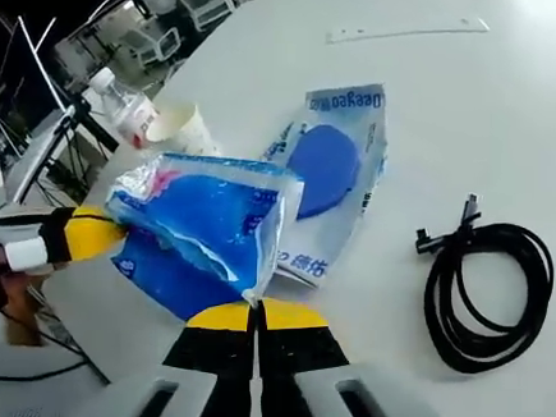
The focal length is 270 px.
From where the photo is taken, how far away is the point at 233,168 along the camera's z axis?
15.0 cm

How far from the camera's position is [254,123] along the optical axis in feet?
1.147

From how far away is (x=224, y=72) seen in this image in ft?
1.631

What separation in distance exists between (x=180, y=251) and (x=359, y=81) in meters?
0.303

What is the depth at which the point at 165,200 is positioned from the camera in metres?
0.150

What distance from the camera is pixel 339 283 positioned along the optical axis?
19.8 centimetres

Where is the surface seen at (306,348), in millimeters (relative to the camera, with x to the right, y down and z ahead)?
(10, 45, 78)

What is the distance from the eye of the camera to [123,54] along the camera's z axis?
346.9cm

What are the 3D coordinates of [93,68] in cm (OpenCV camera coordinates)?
(-337.7, -253.7, 364.1)

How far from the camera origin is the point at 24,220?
0.475ft

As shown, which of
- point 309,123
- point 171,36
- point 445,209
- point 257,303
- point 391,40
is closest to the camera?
point 257,303

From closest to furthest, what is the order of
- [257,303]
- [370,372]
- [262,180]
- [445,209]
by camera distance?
1. [370,372]
2. [257,303]
3. [262,180]
4. [445,209]

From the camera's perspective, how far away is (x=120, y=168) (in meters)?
0.457

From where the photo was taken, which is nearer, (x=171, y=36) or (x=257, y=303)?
(x=257, y=303)

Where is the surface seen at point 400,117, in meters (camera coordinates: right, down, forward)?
(0.133, -0.093, 0.256)

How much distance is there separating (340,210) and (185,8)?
3.239m

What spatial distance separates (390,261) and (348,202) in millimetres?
62

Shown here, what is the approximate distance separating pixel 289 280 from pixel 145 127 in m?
0.245

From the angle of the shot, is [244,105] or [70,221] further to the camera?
[244,105]

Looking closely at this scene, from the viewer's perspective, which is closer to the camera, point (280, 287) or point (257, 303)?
point (257, 303)

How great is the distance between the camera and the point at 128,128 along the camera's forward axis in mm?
281

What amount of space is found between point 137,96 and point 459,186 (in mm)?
360

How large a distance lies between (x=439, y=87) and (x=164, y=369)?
0.343 metres
